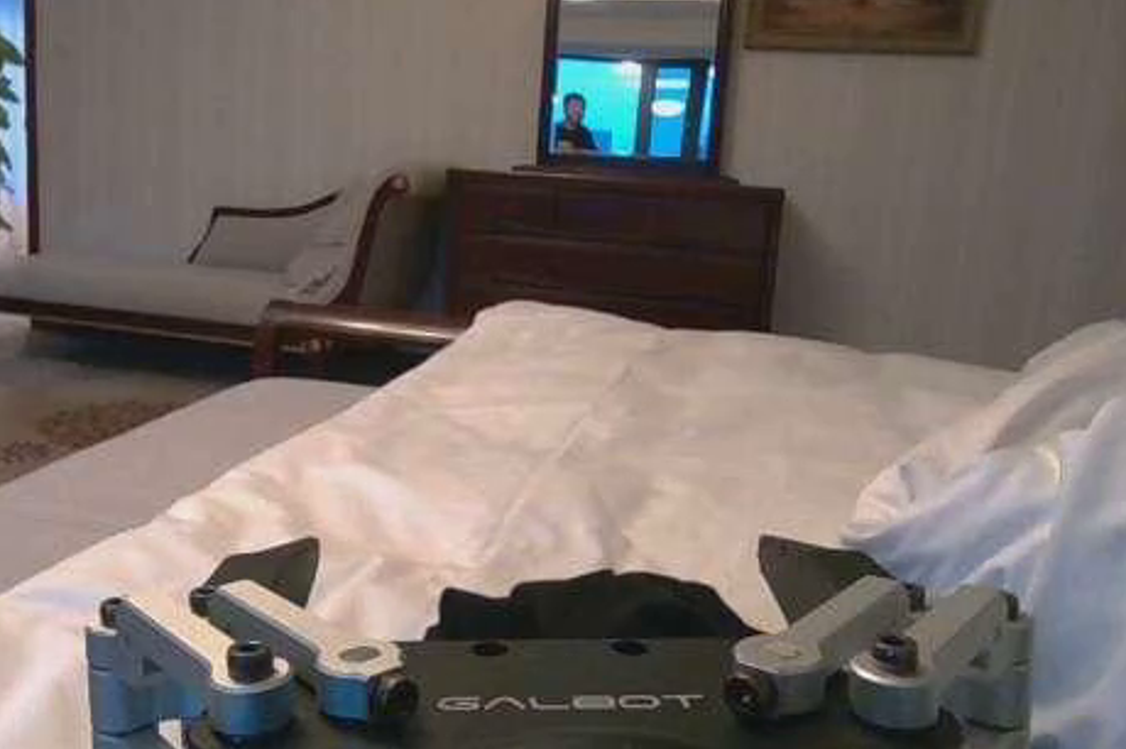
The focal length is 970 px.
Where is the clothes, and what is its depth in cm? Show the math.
Position in the image: (581, 603)
Edges: (439, 603), (728, 606)
Span in the image = sqrt((728 - 439)**2 + (606 - 603)**2) = 289 px
Actual span ~ 14.9 cm
Depth = focal length * actual span / span in the image = 970 * 14.9 / 289 = 50.0 cm
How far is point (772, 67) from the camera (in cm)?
344.3
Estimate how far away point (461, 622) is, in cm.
49.7
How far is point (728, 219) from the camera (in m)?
3.11
